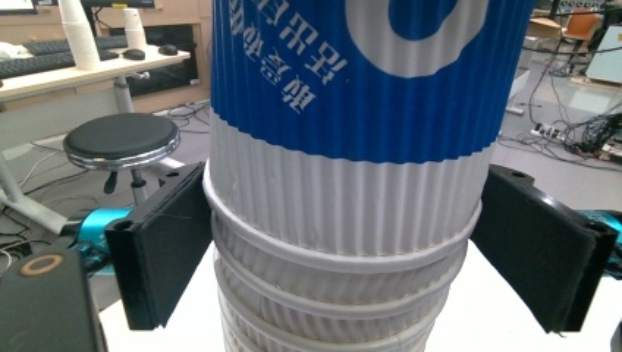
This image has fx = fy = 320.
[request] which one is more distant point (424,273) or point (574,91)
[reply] Point (574,91)
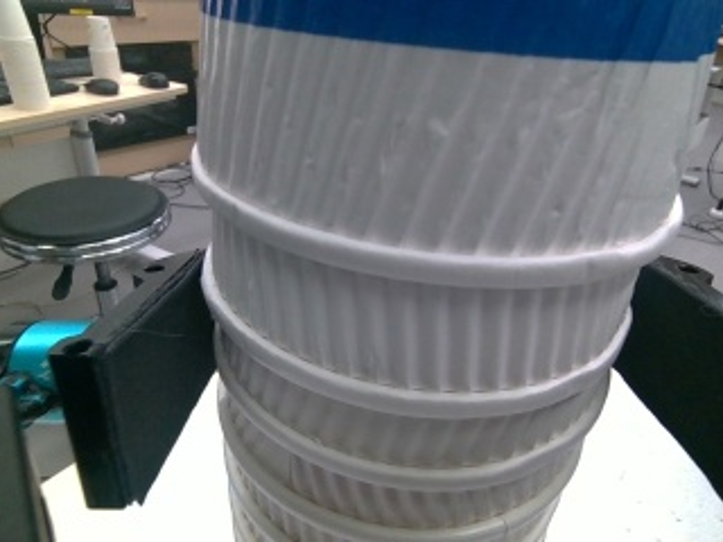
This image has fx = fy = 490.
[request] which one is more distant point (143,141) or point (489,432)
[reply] Point (143,141)
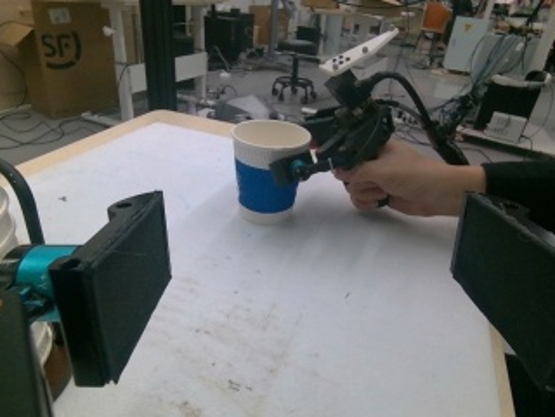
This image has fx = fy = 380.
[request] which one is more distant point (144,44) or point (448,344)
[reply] Point (144,44)
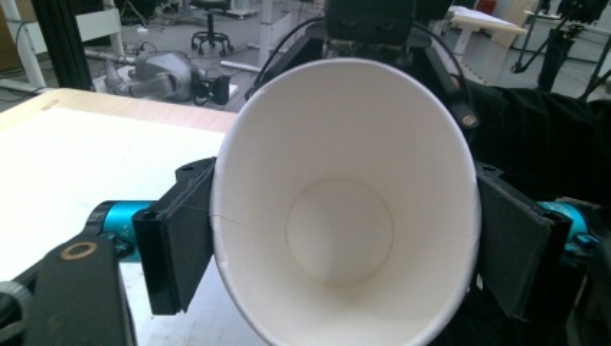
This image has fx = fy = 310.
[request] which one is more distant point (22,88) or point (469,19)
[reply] Point (469,19)
